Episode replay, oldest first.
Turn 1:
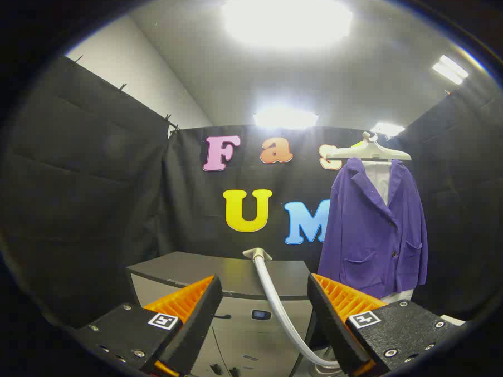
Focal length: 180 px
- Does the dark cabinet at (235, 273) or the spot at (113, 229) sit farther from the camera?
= spot at (113, 229)
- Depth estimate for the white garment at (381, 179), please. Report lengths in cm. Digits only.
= 54.3
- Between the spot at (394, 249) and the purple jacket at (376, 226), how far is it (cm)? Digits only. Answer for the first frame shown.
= 11.7
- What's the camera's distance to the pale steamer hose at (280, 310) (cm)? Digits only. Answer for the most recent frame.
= 28.9
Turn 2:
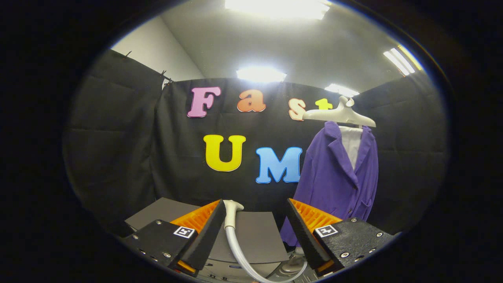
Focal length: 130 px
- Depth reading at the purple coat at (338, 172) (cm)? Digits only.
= 36.8
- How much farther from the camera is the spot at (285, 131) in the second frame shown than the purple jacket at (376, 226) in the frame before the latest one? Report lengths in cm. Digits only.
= 49.6
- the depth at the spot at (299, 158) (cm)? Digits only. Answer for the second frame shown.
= 96.2
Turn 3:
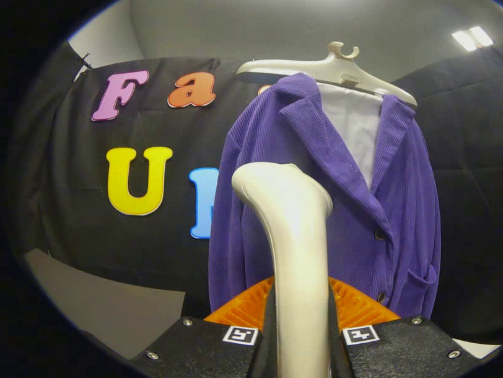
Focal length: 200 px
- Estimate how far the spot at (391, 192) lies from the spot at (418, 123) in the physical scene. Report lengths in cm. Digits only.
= 75.6
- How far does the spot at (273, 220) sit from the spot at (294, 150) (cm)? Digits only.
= 14.2
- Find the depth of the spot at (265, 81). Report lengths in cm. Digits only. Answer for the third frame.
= 31.4
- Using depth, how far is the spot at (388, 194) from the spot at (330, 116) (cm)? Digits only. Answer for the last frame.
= 15.6
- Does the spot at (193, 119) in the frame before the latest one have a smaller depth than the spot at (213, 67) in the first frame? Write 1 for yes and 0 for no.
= 1
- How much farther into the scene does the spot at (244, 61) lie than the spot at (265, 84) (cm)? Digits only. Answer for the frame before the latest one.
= 107.7
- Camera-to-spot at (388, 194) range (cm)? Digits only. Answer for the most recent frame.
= 24.2
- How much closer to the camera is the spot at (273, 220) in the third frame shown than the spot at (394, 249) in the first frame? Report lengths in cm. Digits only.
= 30.0
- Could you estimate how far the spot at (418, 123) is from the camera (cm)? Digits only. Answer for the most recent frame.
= 64.1
